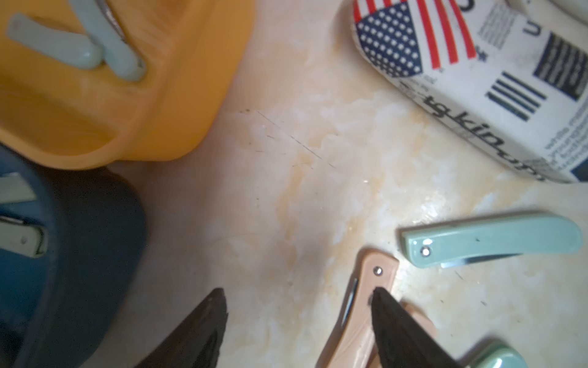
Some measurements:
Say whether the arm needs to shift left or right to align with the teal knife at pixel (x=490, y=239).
Right
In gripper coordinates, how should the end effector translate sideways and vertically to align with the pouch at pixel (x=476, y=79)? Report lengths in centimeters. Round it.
9 centimeters right; 8 centimeters up
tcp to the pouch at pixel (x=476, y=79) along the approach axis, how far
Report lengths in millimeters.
Approximately 53 millimeters
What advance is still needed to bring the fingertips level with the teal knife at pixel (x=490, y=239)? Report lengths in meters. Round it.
Approximately 0.03 meters
